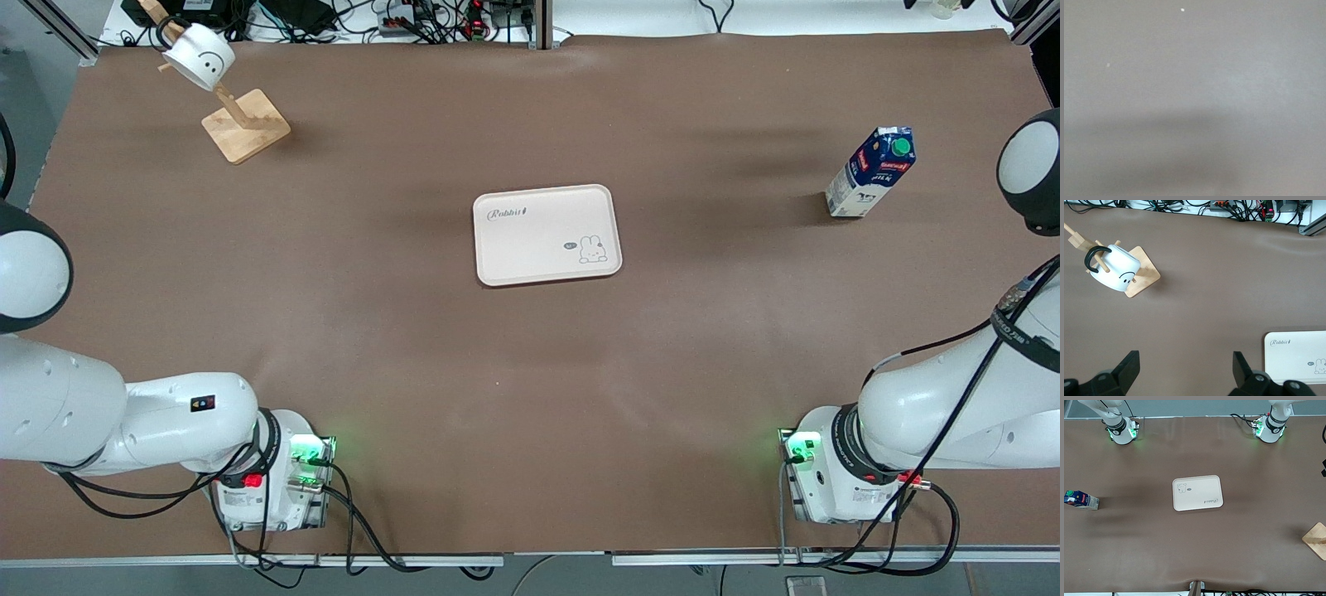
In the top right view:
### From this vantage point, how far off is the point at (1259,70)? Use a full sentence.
Measured from the camera, the point at (1259,70) is 20.1 inches away.

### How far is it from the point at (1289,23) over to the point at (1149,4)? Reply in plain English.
Straight-line distance, the point at (1289,23) to the point at (1149,4): 9.3 inches.

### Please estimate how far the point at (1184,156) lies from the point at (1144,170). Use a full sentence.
From the point at (1184,156) to the point at (1144,170) it is 3.0 inches.

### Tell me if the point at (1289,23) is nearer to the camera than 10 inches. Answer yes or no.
no

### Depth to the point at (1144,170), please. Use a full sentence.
The point at (1144,170) appears at a camera distance of 20.6 inches.

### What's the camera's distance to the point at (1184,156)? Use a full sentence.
The estimated depth of the point at (1184,156) from the camera is 20.4 inches.

